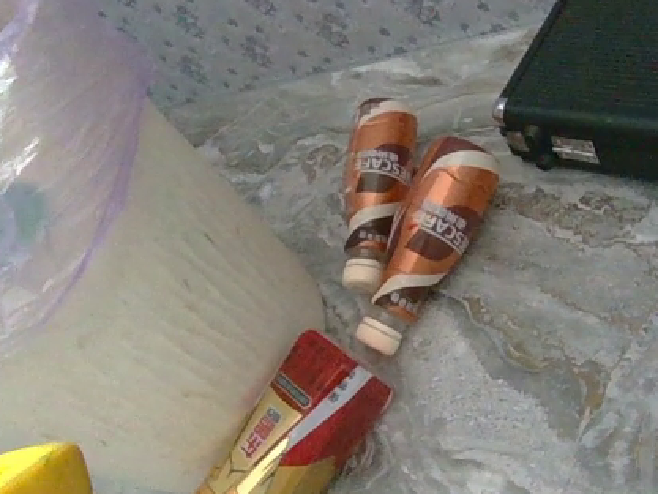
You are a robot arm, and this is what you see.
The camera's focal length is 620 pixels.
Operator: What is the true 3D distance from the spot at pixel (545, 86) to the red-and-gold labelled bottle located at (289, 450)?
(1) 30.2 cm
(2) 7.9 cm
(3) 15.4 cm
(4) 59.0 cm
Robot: 1
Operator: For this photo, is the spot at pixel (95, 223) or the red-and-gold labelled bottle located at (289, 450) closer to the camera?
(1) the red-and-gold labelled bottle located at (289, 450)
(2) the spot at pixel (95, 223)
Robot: 2
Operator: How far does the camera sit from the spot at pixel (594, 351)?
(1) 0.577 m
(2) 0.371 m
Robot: 2
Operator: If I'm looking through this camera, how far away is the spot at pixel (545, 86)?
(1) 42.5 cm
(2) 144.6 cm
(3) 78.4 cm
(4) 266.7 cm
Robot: 1
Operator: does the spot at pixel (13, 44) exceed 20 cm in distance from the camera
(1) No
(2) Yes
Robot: 2
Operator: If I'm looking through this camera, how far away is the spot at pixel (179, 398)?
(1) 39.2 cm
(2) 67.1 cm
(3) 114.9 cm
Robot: 1
